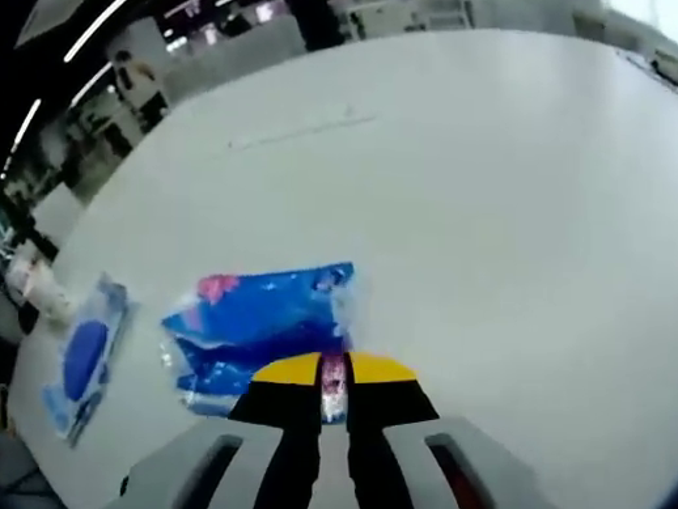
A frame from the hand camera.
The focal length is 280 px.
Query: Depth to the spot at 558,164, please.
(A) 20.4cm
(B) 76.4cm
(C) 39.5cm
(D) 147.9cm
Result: (A)
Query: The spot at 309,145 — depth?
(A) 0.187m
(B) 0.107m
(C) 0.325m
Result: (C)
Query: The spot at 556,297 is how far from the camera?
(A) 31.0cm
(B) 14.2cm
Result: (B)
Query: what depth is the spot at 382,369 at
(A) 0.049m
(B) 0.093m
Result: (B)
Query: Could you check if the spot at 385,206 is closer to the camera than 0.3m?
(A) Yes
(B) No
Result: (A)
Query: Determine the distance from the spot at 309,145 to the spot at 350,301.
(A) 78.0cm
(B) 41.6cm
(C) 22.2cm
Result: (C)
